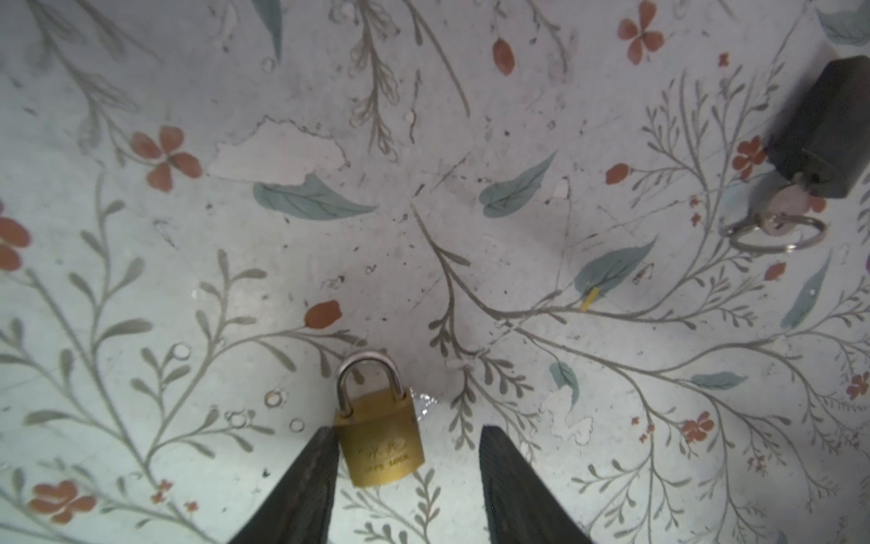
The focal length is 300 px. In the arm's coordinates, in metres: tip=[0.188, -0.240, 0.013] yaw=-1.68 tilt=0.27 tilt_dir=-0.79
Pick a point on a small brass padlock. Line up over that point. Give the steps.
Small brass padlock: pixel (376, 422)
Where the gripper would land: (407, 445)
Error right in the picture ≈ -0.009 m
Error up in the picture ≈ 0.009 m
Picture right, in the arm's axes = (cos(yaw), sin(yaw)) = (cos(-1.68), sin(-1.68)) = (-0.109, -0.994)
Picture up, in the arm's axes = (-sin(yaw), cos(yaw)) = (0.994, -0.109)
Move = error right × picture right + error up × picture up = -0.009 × (-0.109, -0.994) + 0.009 × (0.994, -0.109) = (0.010, 0.008) m
New position = tip + move = (0.188, -0.240) + (0.010, 0.008) = (0.198, -0.232) m
Length of the move = √(0.010² + 0.008²) = 0.013 m
Lined up to begin with (within 0.02 m)? 0.013 < 0.02, so yes
